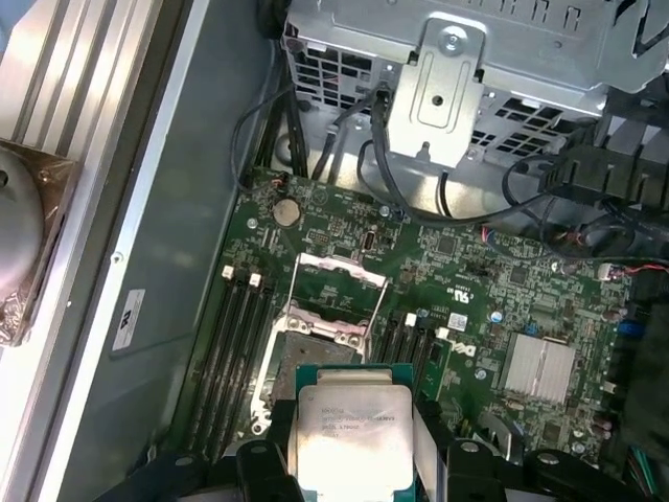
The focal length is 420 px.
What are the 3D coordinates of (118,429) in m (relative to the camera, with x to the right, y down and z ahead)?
(-0.119, 0.097, 0.229)

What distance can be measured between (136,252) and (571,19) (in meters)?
0.267

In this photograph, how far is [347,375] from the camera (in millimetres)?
158

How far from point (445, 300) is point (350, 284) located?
0.236 ft

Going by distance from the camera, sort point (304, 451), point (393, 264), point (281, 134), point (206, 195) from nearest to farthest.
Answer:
point (304, 451) → point (206, 195) → point (393, 264) → point (281, 134)

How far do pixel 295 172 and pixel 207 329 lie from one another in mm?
139

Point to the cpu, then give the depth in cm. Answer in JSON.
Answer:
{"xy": [351, 429], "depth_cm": 15.4}

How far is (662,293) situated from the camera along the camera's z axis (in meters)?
0.287

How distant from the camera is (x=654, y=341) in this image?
0.275 meters

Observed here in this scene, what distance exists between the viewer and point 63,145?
34.8cm

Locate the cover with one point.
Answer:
[345, 269]

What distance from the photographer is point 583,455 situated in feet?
0.993

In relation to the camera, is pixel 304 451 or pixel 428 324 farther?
pixel 428 324

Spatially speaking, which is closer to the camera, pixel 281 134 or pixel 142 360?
pixel 142 360

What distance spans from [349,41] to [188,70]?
0.360ft

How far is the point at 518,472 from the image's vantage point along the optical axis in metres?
0.108

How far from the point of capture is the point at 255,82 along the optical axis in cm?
29.1

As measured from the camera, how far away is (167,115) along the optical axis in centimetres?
16.9

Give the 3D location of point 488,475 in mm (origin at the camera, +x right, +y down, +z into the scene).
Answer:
(37, 52, 97)
